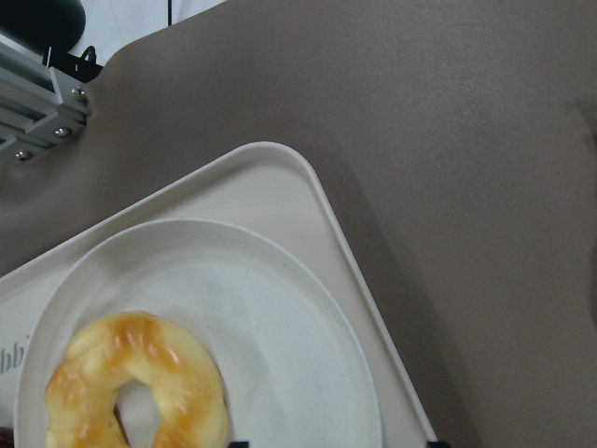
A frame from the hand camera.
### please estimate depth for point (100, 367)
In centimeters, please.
20.6 centimeters

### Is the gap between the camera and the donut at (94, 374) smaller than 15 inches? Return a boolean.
True

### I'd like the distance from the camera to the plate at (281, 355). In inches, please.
8.3 inches

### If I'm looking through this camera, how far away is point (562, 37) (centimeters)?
20.8 centimeters

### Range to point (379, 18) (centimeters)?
23.5 centimeters

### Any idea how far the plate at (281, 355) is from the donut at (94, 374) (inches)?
3.5 inches

